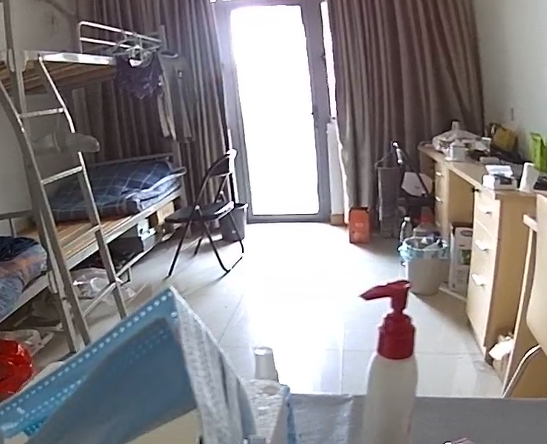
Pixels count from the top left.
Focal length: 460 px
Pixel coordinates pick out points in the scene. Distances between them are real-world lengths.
* **measured distance point (x=85, y=12) to point (x=272, y=27):** 5.5 feet.
* **real distance point (x=320, y=288) to point (x=413, y=5):** 8.0 feet.
* **point (x=304, y=92) distance from point (x=435, y=79):** 3.5 feet.
* **distance from camera to point (x=85, y=12):** 11.8 feet.
* **farther from viewpoint point (x=320, y=288) vs point (x=413, y=5):** Point (x=413, y=5).
* **point (x=304, y=92) distance from viewpoint:** 12.2 feet.
* **point (x=435, y=79) camera distance:** 11.1 feet.
* **point (x=272, y=27) distance from lens:** 11.9 feet.
